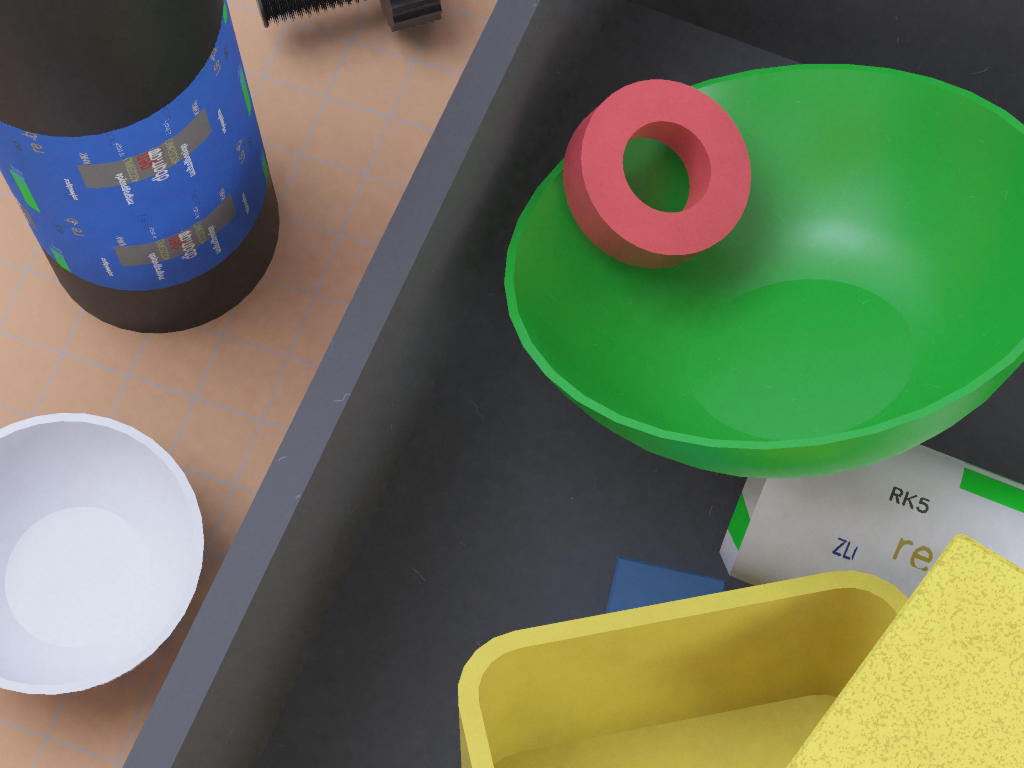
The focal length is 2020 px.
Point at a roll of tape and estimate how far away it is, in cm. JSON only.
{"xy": [702, 158], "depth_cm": 69.1}
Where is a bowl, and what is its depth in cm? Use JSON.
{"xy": [803, 283], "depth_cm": 70.5}
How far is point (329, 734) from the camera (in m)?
0.692
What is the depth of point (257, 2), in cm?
76.9
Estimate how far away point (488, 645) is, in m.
0.610
